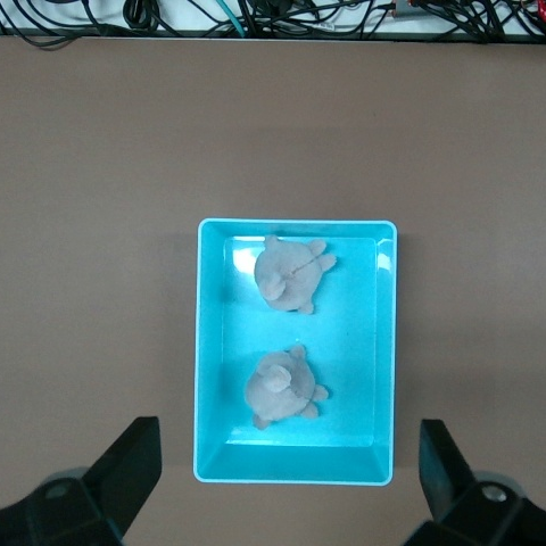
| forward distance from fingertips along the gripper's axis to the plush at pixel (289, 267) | 43.4 cm. |
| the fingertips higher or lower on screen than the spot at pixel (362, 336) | Lower. |
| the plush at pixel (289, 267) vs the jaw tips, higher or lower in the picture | Higher. |
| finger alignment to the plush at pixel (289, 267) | 2.8 cm to the left, 3.8 cm up. |
